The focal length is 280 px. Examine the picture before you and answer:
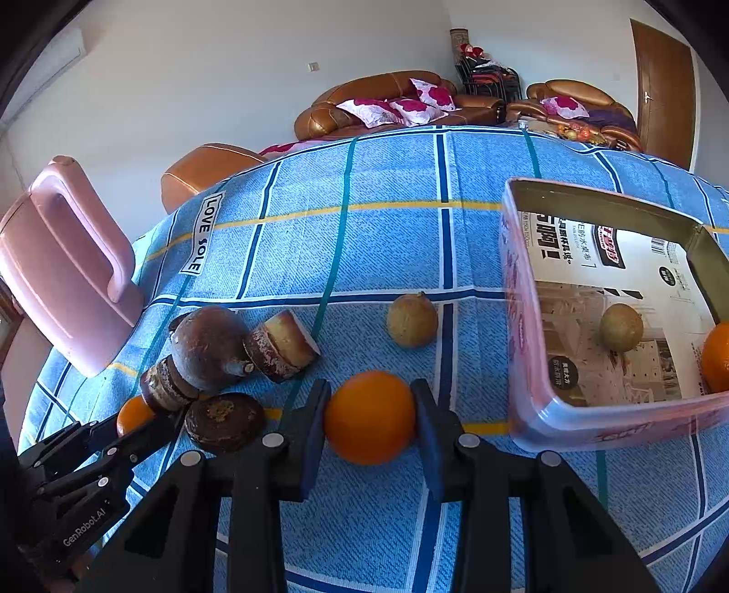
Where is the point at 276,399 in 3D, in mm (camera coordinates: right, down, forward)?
(-49, 46, 142)

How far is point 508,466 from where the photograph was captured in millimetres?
65

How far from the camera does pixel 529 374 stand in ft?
0.267

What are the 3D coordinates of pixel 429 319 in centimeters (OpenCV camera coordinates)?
(3.0, 0.2, 13.3)

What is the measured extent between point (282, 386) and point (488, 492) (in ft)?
0.397

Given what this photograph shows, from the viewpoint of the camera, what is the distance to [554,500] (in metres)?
0.045

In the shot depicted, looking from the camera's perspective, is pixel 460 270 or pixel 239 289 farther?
pixel 239 289

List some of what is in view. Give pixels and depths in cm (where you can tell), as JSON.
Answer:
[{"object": "larger orange", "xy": [370, 417], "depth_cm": 9.4}, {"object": "small brown-green fruit", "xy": [621, 327]}, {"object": "pink tin box", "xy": [524, 365], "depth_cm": 9.1}, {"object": "loose brown fruit", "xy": [412, 320], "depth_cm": 13.4}]

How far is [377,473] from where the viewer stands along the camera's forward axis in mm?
105

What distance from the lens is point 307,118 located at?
1.838 m

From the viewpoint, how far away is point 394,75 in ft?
6.694

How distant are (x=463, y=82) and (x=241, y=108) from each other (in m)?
2.827

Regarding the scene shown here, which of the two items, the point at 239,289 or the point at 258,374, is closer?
the point at 258,374

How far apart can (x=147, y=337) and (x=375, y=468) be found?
23.1 centimetres

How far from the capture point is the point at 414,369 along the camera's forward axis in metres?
0.136

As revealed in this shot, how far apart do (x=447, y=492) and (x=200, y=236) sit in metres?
0.300

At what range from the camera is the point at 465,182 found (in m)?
0.190
